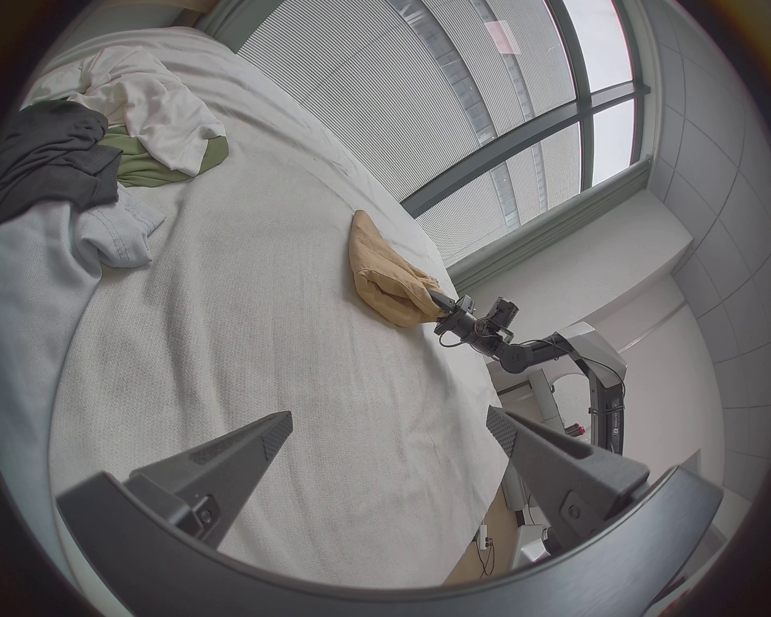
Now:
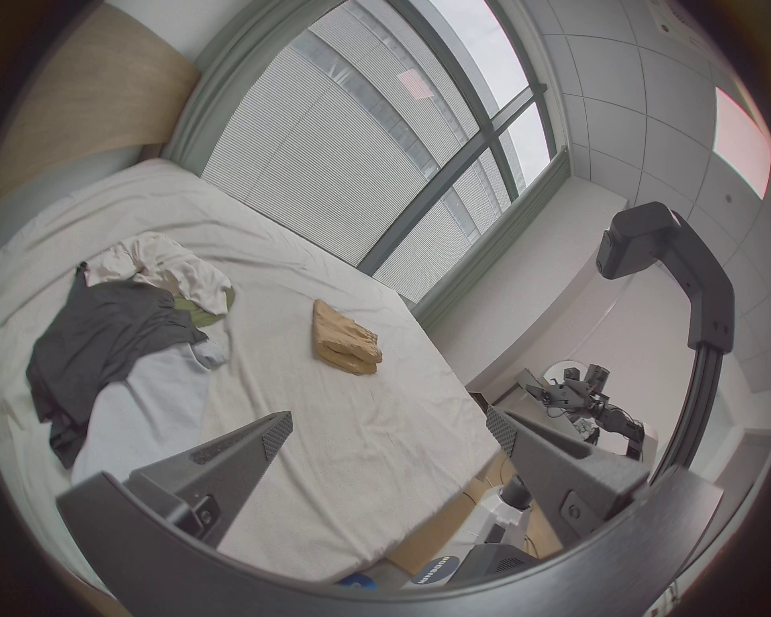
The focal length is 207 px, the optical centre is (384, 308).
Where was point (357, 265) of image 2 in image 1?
[400, 202]
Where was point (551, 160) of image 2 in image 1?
[630, 166]
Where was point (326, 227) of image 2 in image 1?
[377, 144]
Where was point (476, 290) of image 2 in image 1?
[519, 270]
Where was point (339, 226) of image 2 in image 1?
[393, 147]
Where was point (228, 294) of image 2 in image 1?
[214, 146]
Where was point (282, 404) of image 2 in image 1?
[263, 390]
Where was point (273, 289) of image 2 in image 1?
[297, 173]
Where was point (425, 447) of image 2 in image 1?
[468, 462]
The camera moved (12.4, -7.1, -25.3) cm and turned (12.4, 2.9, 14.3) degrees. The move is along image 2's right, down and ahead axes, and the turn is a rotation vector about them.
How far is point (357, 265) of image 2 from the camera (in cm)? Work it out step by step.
Same point in image 1: (400, 202)
Lens distortion: too large to triangulate
Estimated depth: about 174.5 cm
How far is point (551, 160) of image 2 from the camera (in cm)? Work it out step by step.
Same point in image 1: (630, 166)
Lens distortion: too large to triangulate
Estimated depth: about 166.4 cm
